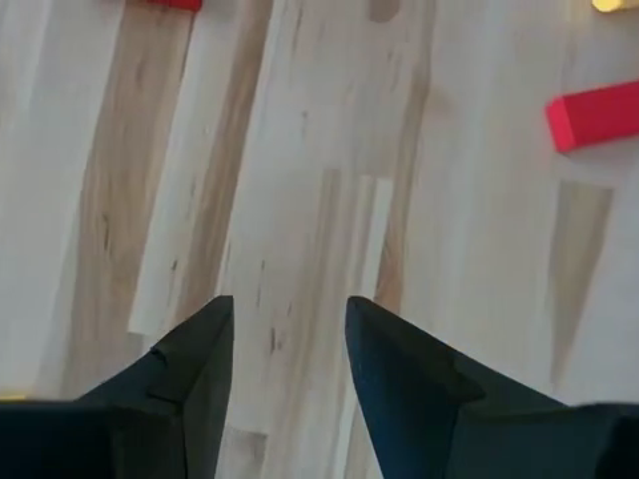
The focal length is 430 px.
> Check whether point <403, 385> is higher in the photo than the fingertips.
No.
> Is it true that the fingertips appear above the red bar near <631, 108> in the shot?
No.
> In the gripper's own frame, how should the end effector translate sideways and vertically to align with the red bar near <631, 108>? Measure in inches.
To center the red bar near <631, 108> on the tool axis, the gripper moves 7.6 in right and 1.8 in up.
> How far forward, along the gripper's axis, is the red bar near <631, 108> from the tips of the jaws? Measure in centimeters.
About 14.8 cm.
